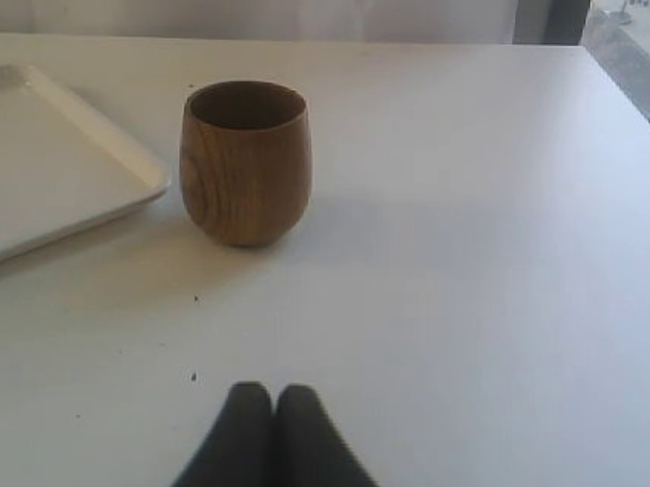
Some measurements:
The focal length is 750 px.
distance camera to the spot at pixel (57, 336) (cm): 38.6
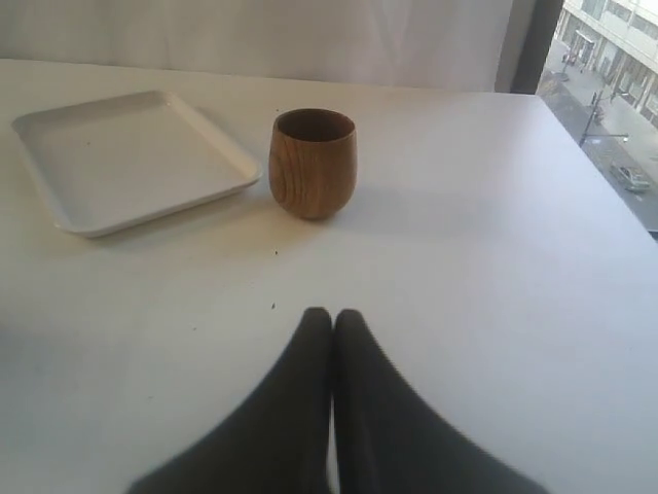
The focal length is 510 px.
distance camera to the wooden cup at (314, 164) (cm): 39.5
